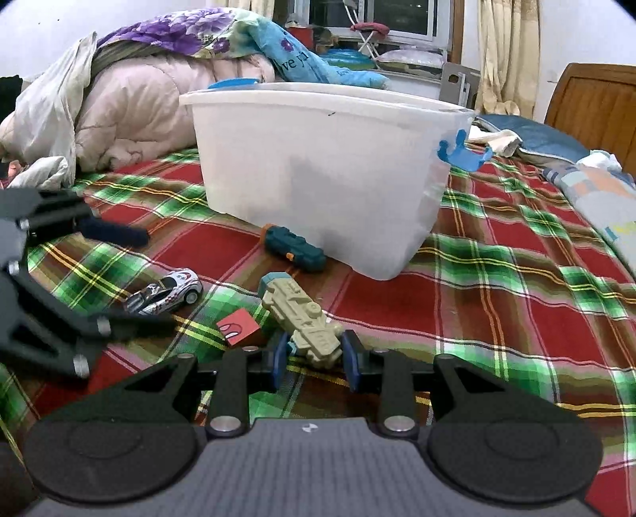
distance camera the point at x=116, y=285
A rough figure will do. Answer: Roughly 21 cm.
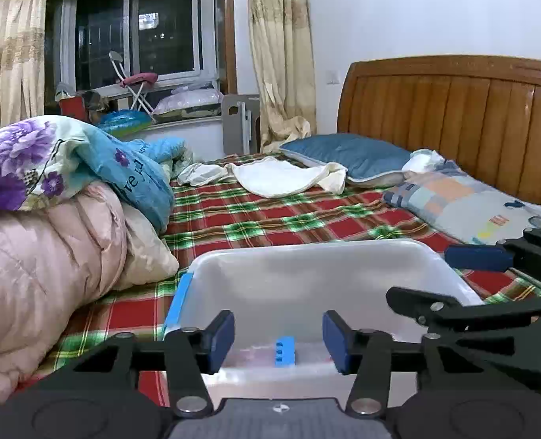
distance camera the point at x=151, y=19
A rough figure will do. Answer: Roughly 196 cm.
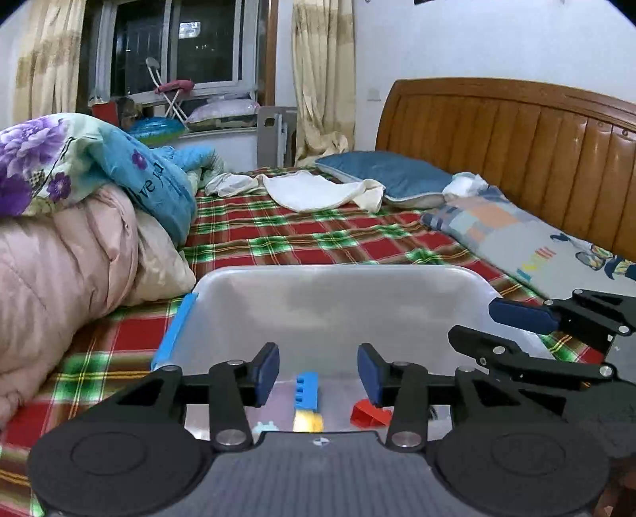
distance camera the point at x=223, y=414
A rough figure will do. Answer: Roughly 7 cm.
